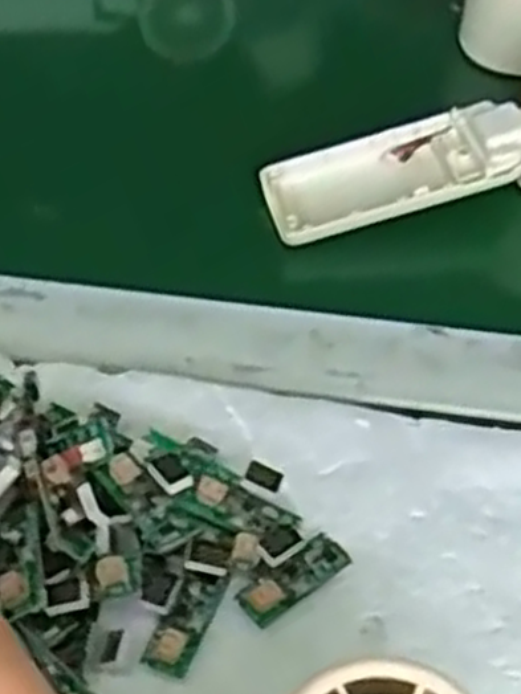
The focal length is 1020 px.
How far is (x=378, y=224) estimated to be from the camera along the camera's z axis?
0.43 metres

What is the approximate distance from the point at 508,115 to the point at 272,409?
0.17 meters

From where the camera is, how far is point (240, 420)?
35.6 cm

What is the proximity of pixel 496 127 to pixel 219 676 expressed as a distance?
25.7 cm

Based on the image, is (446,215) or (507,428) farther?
(446,215)

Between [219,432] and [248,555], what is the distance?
2.02 inches

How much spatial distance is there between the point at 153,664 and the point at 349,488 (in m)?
0.09

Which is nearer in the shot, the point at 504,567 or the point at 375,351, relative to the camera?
the point at 504,567

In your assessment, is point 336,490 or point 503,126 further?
point 503,126

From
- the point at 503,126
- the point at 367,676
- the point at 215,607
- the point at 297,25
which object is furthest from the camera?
the point at 297,25

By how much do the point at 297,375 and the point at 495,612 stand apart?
11.6 centimetres

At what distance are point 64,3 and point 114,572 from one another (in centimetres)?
38.9

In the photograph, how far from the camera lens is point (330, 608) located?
0.31m

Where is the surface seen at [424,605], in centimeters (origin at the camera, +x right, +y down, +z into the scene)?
(5.1, 8.0, 31.3)

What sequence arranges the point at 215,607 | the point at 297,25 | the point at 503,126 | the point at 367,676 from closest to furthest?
the point at 367,676 → the point at 215,607 → the point at 503,126 → the point at 297,25

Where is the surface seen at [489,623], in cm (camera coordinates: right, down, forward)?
(7.1, 8.5, 31.2)

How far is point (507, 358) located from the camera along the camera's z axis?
39.6 cm

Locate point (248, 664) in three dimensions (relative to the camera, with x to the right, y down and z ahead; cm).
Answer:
(-0.3, 9.4, 29.6)

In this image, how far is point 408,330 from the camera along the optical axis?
400 millimetres

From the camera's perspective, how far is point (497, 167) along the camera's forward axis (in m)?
0.43

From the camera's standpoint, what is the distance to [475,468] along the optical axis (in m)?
0.35

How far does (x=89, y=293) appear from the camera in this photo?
402mm

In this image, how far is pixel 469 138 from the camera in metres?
0.44
